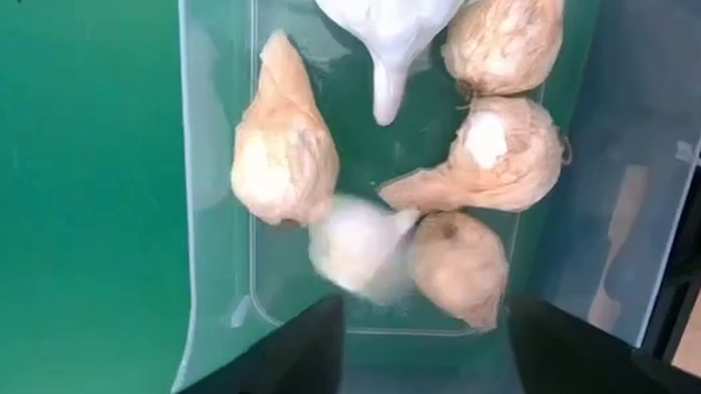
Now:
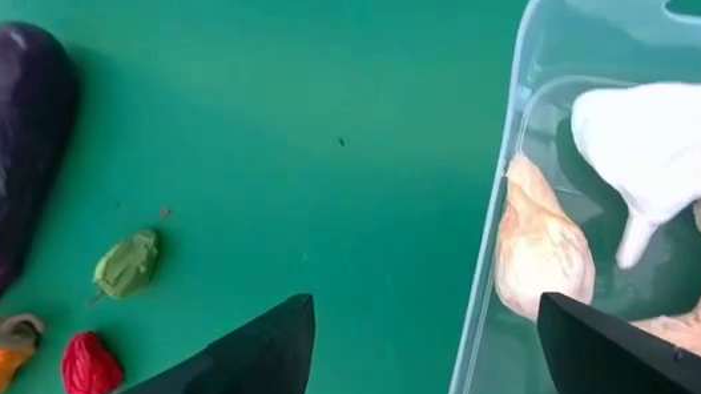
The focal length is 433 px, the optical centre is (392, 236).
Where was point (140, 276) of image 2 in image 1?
out of view
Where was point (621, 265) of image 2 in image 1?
[380, 122]
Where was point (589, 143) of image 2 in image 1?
out of view
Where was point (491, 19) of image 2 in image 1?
out of view
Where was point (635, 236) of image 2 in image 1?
[382, 87]
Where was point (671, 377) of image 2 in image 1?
on the gripper
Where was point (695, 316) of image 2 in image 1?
[447, 164]
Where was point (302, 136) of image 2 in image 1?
out of view
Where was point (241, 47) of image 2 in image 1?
out of view
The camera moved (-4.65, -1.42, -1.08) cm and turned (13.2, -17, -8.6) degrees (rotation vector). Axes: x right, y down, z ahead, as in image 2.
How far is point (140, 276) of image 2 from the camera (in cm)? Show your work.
Match in image 1: out of view, so can't triangulate
Estimated depth ~ 22.9 cm
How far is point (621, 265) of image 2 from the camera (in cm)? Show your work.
Match in image 1: (380, 122)
Lens distortion: small
Corrected for the turn = (380, 122) rotated by (-13.2, 17, 8.6) degrees = (520, 231)
Disparity in x = 520 - 621 = -101 px
Pixels from centre = 520 - 392 = 128 px
Depth = (focal length * move right - pixels from centre * move ahead) / disparity = (433 * (-4.65) - 128 * (-1.08)) / (-101) = (-2013.45 - (-138.24)) / (-101) = -1875.21 / (-101) = 18.6 cm
